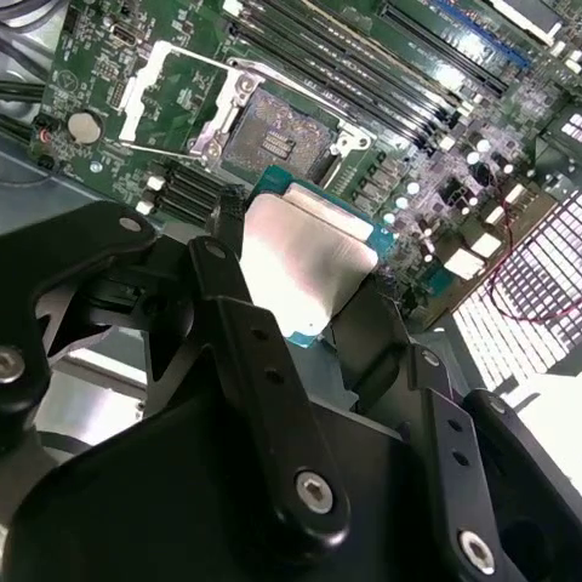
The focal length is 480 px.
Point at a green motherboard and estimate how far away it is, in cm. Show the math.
Position in the image: (411, 108)
Edges: (33, 155), (534, 155)
Span in the image = 534 − 33 = 501 px
Physical span ≈ 33.0 cm
Depth = focal length × physical span ÷ span in the image = 480 × 33.0 ÷ 501 = 31.6 cm
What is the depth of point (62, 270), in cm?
8.1
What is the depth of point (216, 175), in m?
0.324
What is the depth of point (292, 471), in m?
0.062
